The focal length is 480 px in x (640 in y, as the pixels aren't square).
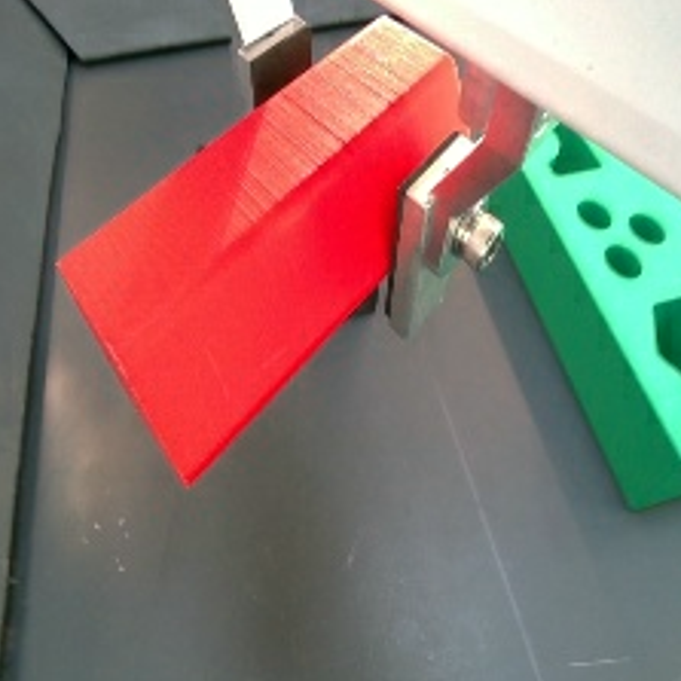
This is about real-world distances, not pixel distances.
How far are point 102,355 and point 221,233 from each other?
0.805ft

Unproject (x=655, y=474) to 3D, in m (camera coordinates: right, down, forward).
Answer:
(0.161, 0.052, 0.251)

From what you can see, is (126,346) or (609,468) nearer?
(126,346)

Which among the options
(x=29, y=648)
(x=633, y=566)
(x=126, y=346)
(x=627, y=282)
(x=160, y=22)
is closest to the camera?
(x=126, y=346)

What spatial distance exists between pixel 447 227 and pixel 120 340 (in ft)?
0.232

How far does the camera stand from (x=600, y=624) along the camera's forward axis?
0.802ft

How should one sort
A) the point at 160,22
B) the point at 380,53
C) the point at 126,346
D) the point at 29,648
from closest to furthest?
1. the point at 126,346
2. the point at 380,53
3. the point at 29,648
4. the point at 160,22

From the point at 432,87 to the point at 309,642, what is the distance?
20.0cm

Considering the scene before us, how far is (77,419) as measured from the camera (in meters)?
0.284

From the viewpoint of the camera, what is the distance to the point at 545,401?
0.992 feet

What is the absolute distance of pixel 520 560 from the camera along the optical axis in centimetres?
25.7

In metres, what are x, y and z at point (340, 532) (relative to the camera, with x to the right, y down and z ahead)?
(0.000, 0.078, 0.260)

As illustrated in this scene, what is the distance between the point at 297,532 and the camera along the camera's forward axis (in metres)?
0.259

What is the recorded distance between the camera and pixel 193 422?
0.101 meters

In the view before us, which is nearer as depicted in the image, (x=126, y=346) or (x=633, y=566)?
(x=126, y=346)

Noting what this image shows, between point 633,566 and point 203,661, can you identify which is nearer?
point 203,661

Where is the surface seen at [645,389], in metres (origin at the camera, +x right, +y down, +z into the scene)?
(0.157, 0.019, 0.250)

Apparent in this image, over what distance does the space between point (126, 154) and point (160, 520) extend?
0.833ft

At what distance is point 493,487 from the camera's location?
27.5 cm

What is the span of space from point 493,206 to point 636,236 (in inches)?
3.81

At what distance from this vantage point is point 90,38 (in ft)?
1.468

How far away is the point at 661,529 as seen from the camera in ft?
0.879

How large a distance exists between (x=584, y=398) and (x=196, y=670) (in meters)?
0.246
